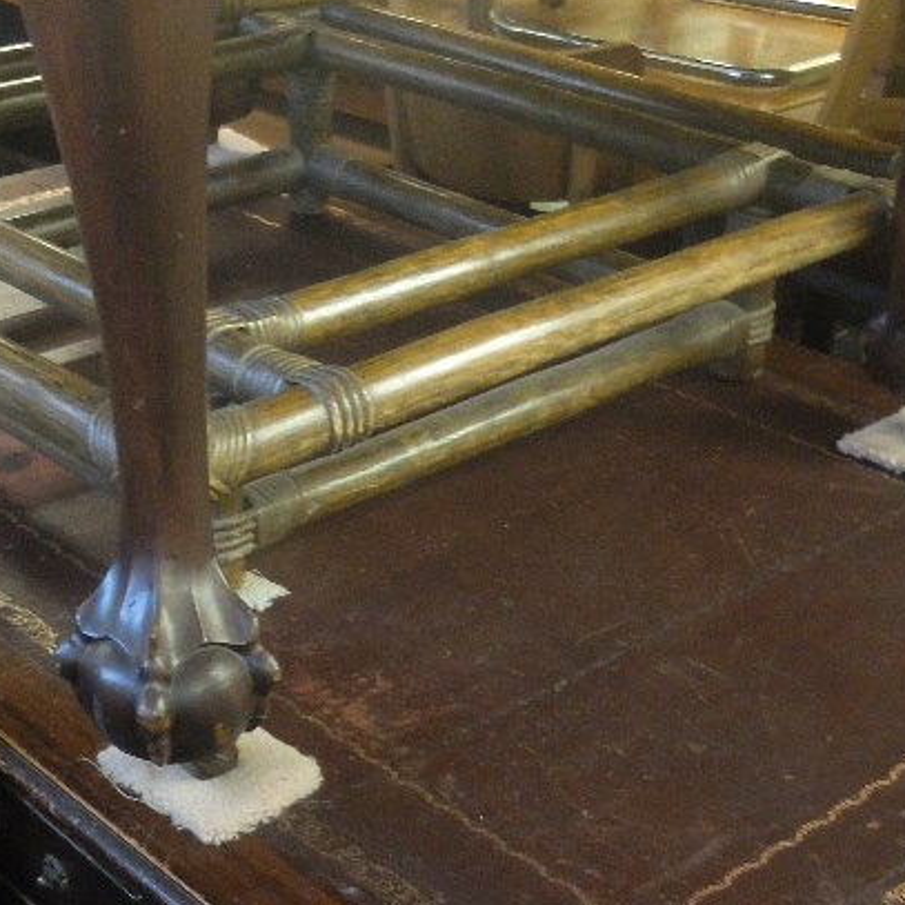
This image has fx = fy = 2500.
Q1. i need the depth for the ball and claw foot at column 172, row 699
No need to be exact.
A1. 4 ft

Q2. Tell me the distance from the camera to pixel column 412, row 708. No need to be exact.
A2. 4 ft

Q3. What's the camera's distance to pixel column 436, row 545? No need to be exact.
A3. 5 ft

Q4. Report the depth value at pixel column 737, row 585. No need to be exact.
A4. 5 ft

Q5. How far away from the viewer does pixel column 848, row 721 sit? No need to be exact.
A5. 4 ft

